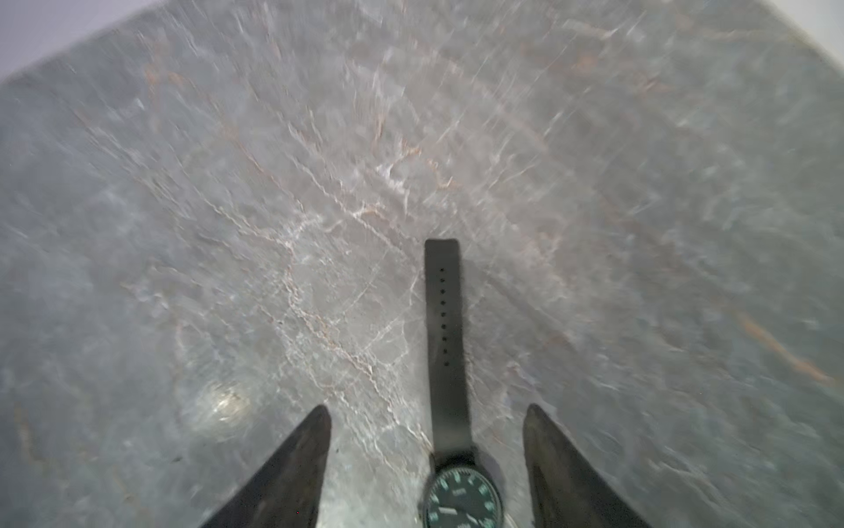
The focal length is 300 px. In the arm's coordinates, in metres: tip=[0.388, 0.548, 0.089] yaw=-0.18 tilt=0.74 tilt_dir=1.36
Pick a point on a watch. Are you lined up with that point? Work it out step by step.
Watch: at (445, 320)
Going straight down, the gripper lands at: (421, 394)
Error right in the image ≈ 0.014 m
Error up in the image ≈ 0.037 m
Image right, in the arm's axes = (cos(yaw), sin(yaw)) = (cos(-0.18), sin(-0.18)) = (0.984, -0.179)
Image up, in the arm's axes = (-sin(yaw), cos(yaw)) = (0.179, 0.984)
Move = error right × image right + error up × image up = 0.014 × (0.984, -0.179) + 0.037 × (0.179, 0.984) = (0.020, 0.034) m
Target = tip + move = (0.388, 0.548) + (0.020, 0.034) = (0.408, 0.582) m
Distance to move = √(0.020² + 0.034²) = 0.039 m
Lined up (within 0.02 m)? 0.039 ≥ 0.02, so no
